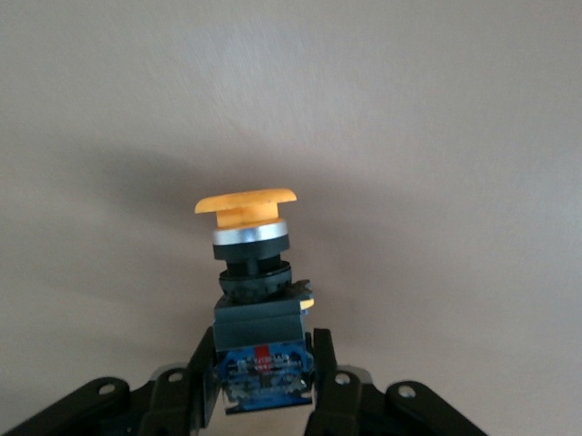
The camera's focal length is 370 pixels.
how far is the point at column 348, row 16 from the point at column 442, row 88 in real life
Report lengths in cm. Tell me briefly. 6.1 cm or so.
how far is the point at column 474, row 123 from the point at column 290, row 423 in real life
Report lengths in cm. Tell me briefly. 21.0 cm or so.
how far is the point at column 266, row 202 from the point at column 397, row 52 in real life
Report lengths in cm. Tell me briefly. 10.9 cm or so.
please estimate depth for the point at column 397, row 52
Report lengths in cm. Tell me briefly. 18.5 cm or so.
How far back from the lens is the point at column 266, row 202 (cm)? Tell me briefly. Close to 14.4 cm.
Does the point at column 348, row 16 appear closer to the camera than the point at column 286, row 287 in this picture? No
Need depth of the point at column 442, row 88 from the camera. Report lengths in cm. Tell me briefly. Around 19.0 cm.
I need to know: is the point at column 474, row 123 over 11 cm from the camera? Yes
